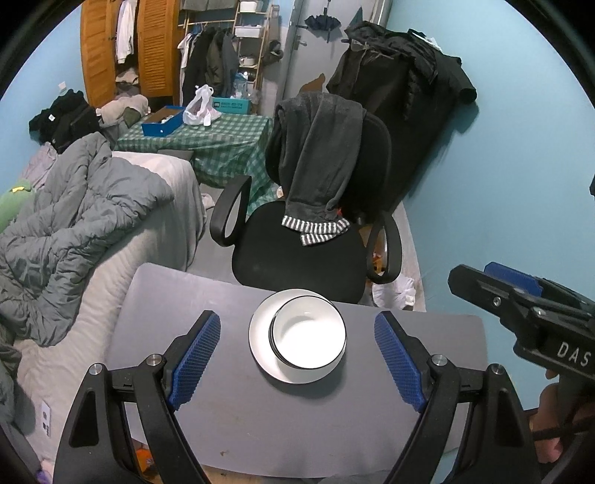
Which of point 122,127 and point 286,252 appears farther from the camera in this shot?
point 122,127

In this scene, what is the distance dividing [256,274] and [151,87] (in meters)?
2.054

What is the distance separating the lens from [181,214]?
3.209 ft

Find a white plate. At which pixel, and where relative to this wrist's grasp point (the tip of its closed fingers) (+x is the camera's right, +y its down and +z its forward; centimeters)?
[260, 337], offset (-5.8, 10.7, 22.5)

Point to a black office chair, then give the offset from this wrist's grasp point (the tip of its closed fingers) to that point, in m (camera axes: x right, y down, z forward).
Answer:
[298, 246], offset (0.008, -0.052, 0.659)

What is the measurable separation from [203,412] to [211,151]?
54.71 inches

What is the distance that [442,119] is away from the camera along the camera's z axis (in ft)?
2.268

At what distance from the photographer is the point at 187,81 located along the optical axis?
1.336m

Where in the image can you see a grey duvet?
(74,231)

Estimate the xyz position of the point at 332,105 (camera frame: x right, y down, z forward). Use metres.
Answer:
(0.117, -0.462, 0.612)

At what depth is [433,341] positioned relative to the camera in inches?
17.56

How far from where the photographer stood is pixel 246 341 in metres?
0.387

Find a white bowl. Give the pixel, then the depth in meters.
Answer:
(308, 335), 0.316 meters

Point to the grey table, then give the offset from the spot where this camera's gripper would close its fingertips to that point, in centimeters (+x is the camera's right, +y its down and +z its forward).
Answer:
[208,421], offset (-15.0, 25.8, 16.0)

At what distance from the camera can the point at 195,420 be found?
0.286 metres

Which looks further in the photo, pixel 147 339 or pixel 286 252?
pixel 286 252

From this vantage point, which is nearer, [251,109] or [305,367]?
[305,367]

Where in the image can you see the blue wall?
(502, 186)

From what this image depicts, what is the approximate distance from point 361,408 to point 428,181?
0.963 meters

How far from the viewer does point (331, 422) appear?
12.86 inches

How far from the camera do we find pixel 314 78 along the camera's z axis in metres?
2.045

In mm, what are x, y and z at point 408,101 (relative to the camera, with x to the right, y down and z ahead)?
(429, -569, 652)

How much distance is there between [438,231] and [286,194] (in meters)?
0.639
